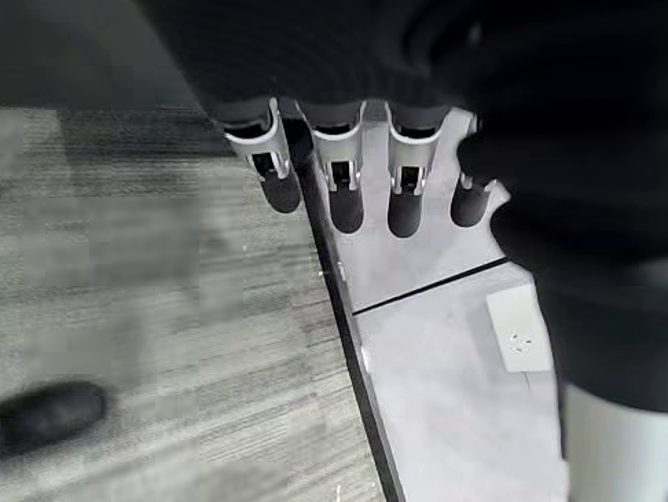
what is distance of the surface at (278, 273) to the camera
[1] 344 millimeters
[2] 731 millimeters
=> 2
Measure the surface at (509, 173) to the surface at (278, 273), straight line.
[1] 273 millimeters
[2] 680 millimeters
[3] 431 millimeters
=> 2
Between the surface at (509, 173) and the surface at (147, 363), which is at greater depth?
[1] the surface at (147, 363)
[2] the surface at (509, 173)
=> 1
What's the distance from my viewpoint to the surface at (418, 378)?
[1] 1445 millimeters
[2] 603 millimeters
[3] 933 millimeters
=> 2
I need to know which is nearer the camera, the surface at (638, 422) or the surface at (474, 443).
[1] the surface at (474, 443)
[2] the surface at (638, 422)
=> 2
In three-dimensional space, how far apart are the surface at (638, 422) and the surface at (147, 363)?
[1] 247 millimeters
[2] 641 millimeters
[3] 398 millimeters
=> 2
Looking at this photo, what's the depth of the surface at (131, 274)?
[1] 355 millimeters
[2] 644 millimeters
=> 2
